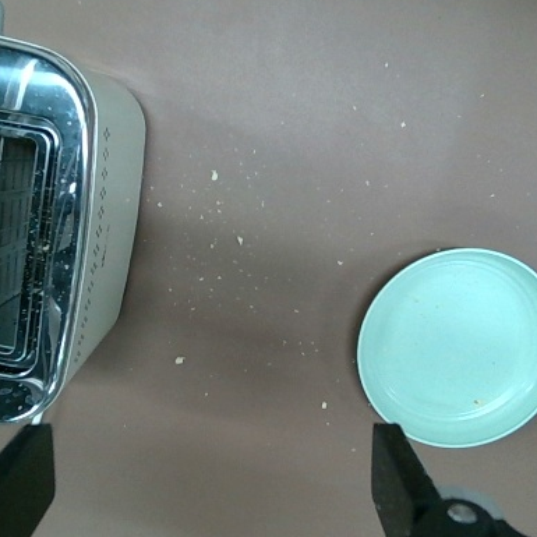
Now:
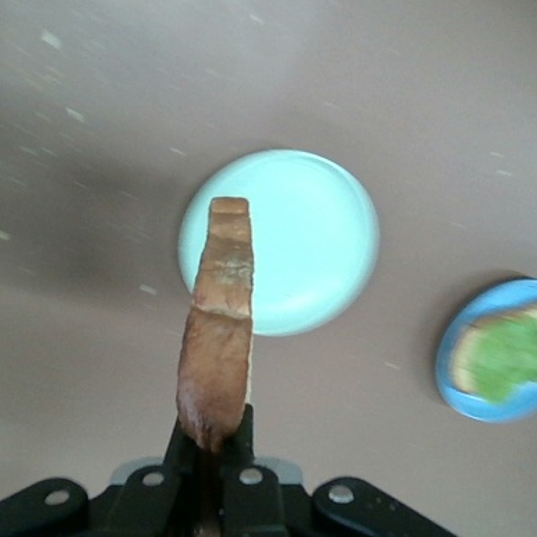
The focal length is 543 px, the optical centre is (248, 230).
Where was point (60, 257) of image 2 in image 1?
[237, 379]
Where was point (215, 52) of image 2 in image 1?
[367, 162]
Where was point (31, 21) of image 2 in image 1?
[197, 163]
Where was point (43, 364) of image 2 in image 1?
[228, 491]
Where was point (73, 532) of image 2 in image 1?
on the gripper
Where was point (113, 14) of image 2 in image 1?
[268, 145]
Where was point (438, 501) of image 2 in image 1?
out of view
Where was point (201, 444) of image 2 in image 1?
on the gripper
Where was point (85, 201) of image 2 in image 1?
[257, 322]
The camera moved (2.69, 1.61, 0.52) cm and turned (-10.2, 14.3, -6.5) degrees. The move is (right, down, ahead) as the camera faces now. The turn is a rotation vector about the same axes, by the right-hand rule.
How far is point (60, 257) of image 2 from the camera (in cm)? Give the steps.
Same point in image 1: (237, 379)
Lens distortion: small
With the camera's turn undone = (237, 379) rotated by (10.2, -14.3, 6.5) degrees = (89, 272)
Shift in x = 89 - 60 = 29 px
Pixels from centre = 89 - 248 = -159 px
Depth = (focal length · move right - pixels from centre · move ahead) / shift = (543 · 2.69 - (-159) · 0.52) / 29 = (1460.67 - (-82.68)) / 29 = 1543.35 / 29 = 53.2 cm
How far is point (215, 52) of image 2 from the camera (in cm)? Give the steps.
Same point in image 1: (367, 162)
Lens distortion: small
With the camera's turn undone = (367, 162) rotated by (10.2, -14.3, 6.5) degrees = (244, 70)
Shift in x = 244 - 215 = 29 px
Pixels from centre = 244 - 248 = -4 px
Depth = (focal length · move right - pixels from centre · move ahead) / shift = (543 · 2.69 - (-4) · 0.52) / 29 = (1460.67 - (-2.08)) / 29 = 1462.75 / 29 = 50.4 cm
